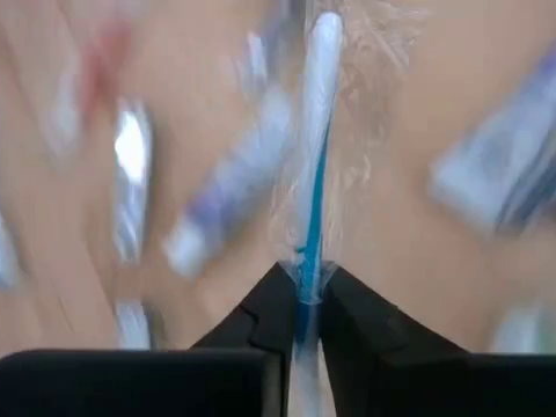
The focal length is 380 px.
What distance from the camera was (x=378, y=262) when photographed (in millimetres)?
179

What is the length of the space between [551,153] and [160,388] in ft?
0.646

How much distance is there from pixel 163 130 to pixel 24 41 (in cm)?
14.7

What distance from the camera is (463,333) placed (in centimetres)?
16.4

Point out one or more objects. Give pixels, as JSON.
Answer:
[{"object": "wrapped toothbrush", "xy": [312, 162]}]

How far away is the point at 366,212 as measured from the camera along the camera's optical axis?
186 mm

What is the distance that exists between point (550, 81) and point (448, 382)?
195 millimetres

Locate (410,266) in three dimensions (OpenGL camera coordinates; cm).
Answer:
(6.2, -2.7, -17.5)

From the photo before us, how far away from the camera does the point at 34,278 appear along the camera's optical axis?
0.747 feet

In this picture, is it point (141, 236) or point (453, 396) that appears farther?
point (141, 236)

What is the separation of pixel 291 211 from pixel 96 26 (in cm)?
19.4

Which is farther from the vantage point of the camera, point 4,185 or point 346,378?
point 4,185

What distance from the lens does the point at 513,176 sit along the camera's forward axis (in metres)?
0.172

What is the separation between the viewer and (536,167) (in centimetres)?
17.0

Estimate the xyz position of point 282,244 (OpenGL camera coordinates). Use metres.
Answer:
(0.002, -0.019, -0.193)

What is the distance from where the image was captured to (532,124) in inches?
6.90

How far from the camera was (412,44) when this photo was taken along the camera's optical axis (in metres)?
0.198
